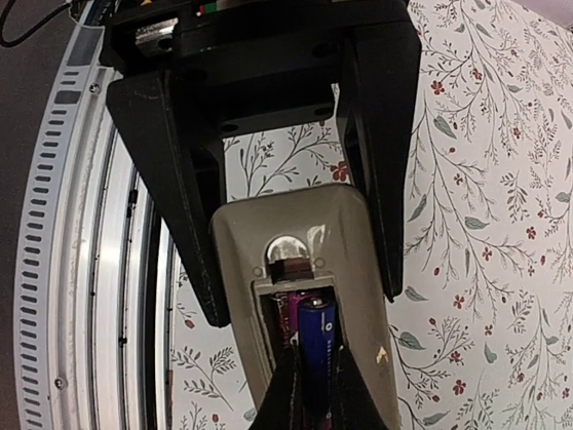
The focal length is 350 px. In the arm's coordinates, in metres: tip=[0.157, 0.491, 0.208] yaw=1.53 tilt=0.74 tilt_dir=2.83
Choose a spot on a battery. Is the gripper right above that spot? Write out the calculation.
Battery: pixel (316, 311)
Spot straight below the gripper: (317, 360)
Error right in the picture: about -0.002 m
Error up in the picture: about 0.016 m
Picture right, in the arm's axes = (cos(yaw), sin(yaw)) = (cos(1.53), sin(1.53)) = (0.041, 0.999)
Picture up, in the arm's axes = (-sin(yaw), cos(yaw)) = (-0.999, 0.041)
Move = error right * picture right + error up * picture up = -0.002 * (0.041, 0.999) + 0.016 * (-0.999, 0.041) = (-0.016, -0.001) m
New position = tip + move = (0.157, 0.491) + (-0.016, -0.001) = (0.141, 0.490) m
Length of the move = sqrt((-0.016)^2 + (-0.001)^2) = 0.016 m
Lined up (within 0.02 m)? 0.016 < 0.02, so yes
